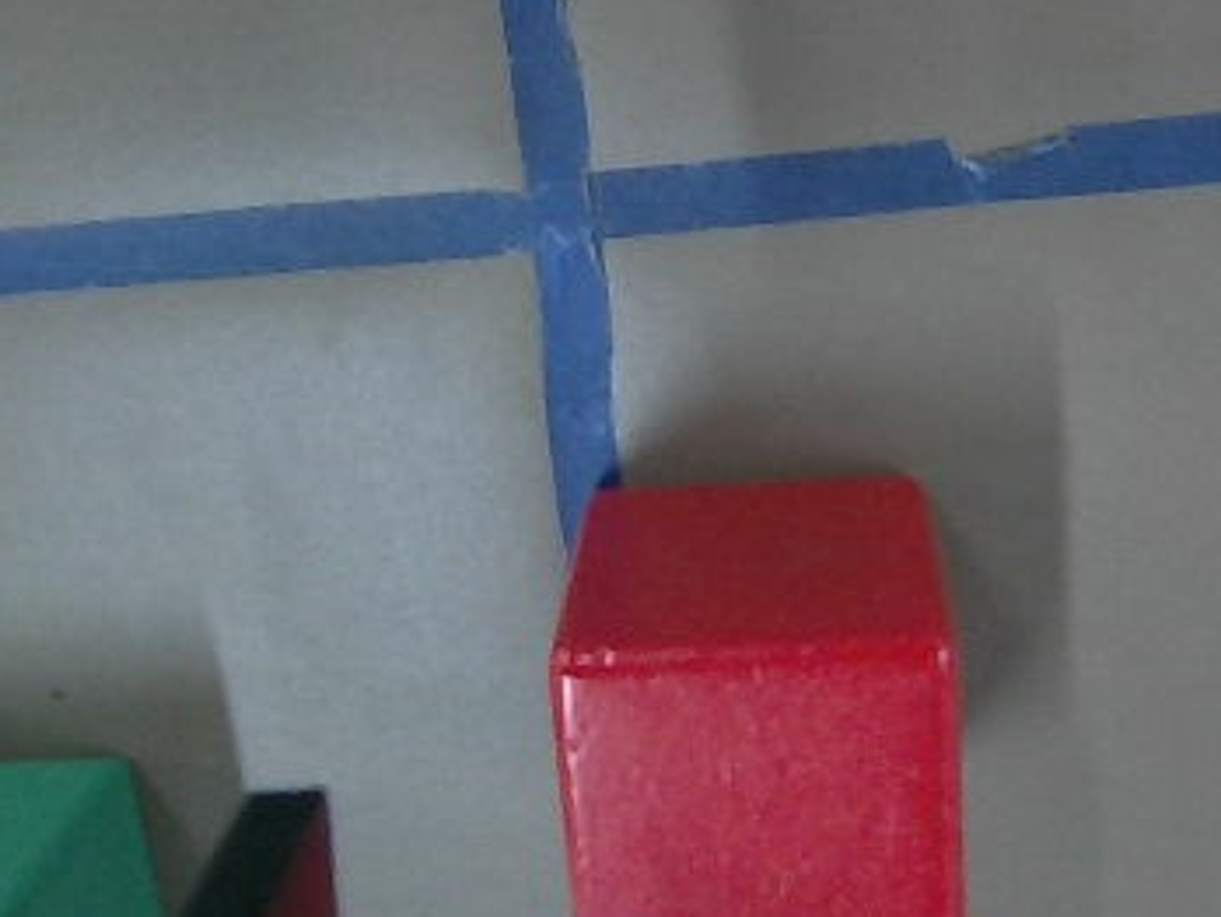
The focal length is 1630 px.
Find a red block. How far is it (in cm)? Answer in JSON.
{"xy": [753, 694], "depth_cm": 19.3}
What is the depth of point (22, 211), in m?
0.233
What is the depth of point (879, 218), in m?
0.226
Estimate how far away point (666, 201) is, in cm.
22.7
